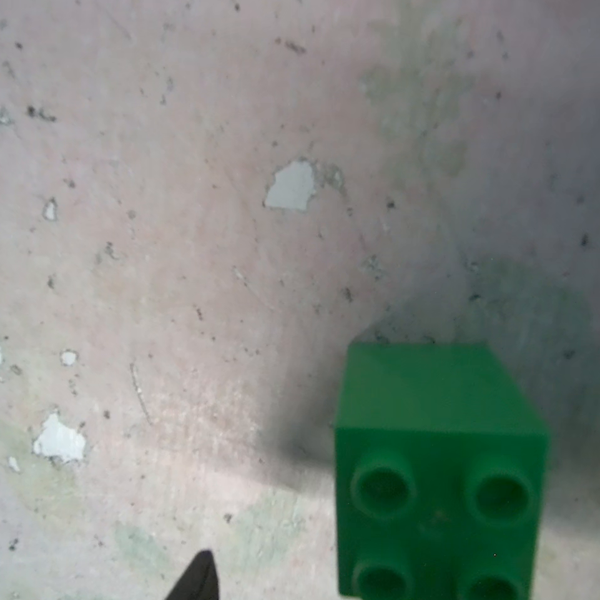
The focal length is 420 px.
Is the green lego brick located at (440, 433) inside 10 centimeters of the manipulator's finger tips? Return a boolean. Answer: true
